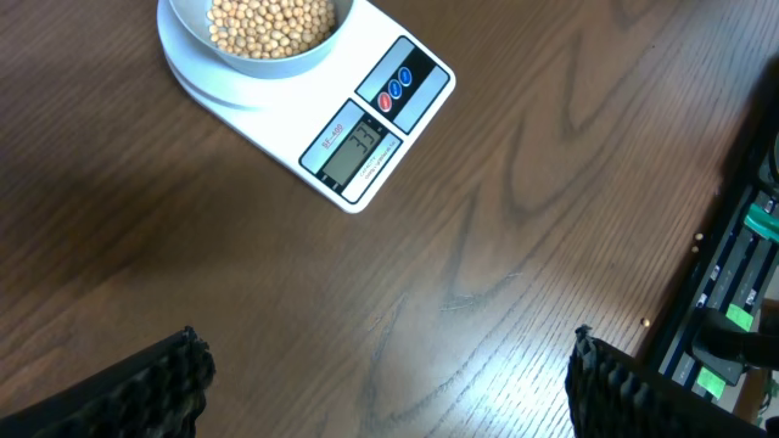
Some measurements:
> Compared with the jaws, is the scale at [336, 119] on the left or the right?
left
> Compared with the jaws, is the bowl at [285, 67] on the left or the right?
left
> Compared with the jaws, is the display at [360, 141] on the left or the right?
left
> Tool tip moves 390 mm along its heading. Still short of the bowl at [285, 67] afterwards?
no
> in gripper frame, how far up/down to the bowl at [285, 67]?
47 mm up
